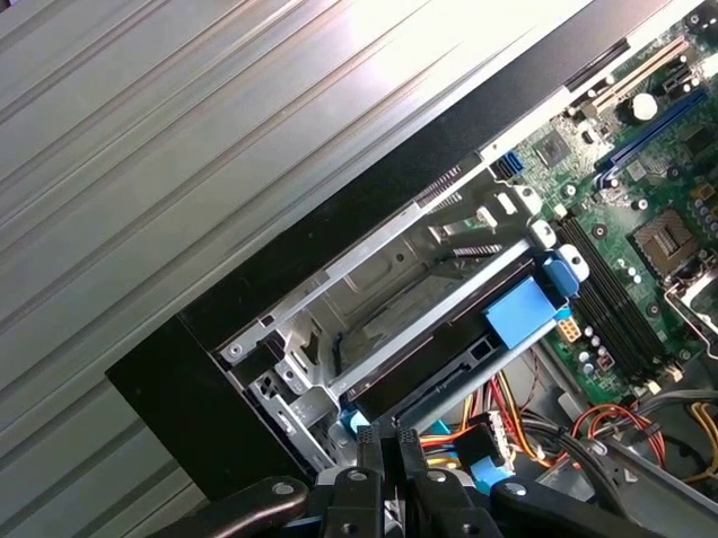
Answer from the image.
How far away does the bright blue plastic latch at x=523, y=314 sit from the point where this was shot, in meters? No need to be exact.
0.19 m or so.
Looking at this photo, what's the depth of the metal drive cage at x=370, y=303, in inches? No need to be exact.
Looks like 13 in.
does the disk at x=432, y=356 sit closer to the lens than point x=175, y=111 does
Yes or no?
yes
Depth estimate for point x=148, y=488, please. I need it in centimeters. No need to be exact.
Looks like 34 cm.
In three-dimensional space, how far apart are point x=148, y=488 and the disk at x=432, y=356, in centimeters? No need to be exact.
Roughly 27 cm.
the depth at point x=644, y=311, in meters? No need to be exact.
Maybe 0.34 m.
